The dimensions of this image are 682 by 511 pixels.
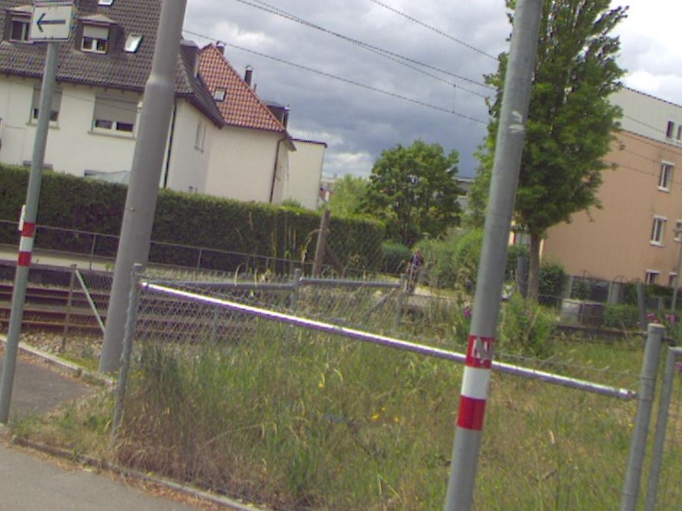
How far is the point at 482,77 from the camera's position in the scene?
40.4m

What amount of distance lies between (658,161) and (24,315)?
4111 cm

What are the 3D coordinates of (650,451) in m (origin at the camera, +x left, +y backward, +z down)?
(-2.21, -7.27, 1.36)

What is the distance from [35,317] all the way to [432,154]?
53.8 metres

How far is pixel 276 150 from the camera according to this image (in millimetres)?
51629

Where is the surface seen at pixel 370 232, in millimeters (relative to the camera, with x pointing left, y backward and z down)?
(-905, -32083, -763)

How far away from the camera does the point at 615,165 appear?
3892cm

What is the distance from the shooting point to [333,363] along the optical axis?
607 cm

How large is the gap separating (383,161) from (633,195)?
2153 cm

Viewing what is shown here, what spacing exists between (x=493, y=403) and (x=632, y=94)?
47.3 meters

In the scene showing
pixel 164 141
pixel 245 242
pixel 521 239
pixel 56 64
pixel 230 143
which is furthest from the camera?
pixel 230 143

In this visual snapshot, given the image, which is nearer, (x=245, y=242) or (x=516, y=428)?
(x=516, y=428)

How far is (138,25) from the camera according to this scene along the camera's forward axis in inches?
1523

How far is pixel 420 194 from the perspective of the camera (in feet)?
219

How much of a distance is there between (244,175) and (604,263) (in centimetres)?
1886

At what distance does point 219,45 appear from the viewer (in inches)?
2317

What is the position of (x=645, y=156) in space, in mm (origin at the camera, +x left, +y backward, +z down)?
(-14806, -48956, -4766)

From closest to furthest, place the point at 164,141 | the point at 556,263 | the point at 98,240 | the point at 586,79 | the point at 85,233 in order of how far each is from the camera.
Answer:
the point at 164,141
the point at 85,233
the point at 98,240
the point at 586,79
the point at 556,263

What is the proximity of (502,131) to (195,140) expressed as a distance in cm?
1298

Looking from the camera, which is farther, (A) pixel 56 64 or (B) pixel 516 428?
(A) pixel 56 64

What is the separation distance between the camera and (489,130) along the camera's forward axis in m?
40.2

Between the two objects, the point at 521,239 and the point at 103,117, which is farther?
the point at 521,239

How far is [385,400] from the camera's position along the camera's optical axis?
658cm
